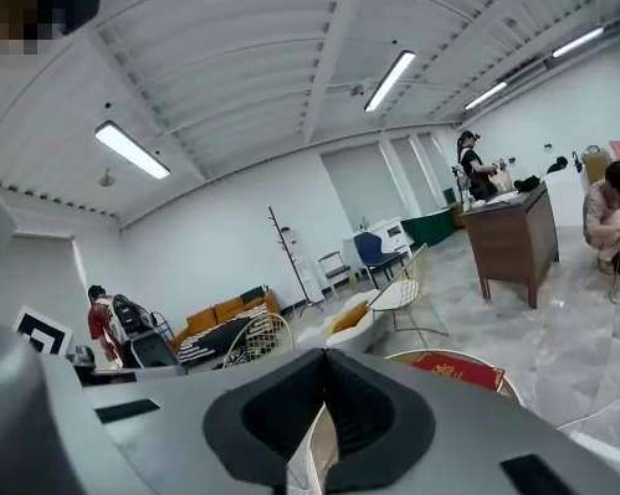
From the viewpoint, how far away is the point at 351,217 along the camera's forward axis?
11.983ft

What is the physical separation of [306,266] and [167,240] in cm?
258.9

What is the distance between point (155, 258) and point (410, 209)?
531.5cm

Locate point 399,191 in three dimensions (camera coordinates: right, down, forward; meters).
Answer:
(2.012, -1.291, 3.910)

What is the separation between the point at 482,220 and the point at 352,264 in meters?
2.58

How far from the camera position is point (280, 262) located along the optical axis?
3318mm

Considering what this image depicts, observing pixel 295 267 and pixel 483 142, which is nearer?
pixel 295 267

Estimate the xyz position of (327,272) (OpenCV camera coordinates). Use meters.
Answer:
(0.297, 0.427, 3.191)

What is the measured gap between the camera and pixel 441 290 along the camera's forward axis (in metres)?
1.65

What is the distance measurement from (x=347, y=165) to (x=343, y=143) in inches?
19.57

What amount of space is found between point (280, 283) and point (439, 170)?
185.33 inches

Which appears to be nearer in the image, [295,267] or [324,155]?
[295,267]

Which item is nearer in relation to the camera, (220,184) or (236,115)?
(236,115)

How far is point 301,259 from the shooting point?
3.16m

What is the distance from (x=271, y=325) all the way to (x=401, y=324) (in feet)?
5.77

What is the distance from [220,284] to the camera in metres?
3.13

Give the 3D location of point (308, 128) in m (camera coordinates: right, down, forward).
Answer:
(-0.045, -1.986, 2.855)

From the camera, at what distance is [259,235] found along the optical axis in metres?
3.28

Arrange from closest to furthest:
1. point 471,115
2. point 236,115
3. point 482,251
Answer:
1. point 482,251
2. point 236,115
3. point 471,115

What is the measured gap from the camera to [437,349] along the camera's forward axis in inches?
39.00

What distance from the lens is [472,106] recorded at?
9.390 feet

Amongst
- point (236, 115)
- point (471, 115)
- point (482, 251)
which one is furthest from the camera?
point (471, 115)

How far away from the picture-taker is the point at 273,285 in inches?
129.34
